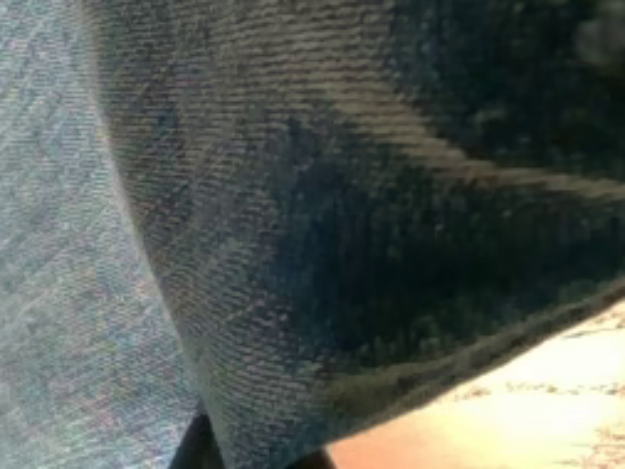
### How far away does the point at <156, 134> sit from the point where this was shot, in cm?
13

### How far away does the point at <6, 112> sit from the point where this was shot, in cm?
14

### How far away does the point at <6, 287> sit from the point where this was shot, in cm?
17

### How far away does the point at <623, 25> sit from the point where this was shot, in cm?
12

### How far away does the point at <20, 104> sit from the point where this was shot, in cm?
14

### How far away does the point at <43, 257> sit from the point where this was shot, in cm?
16

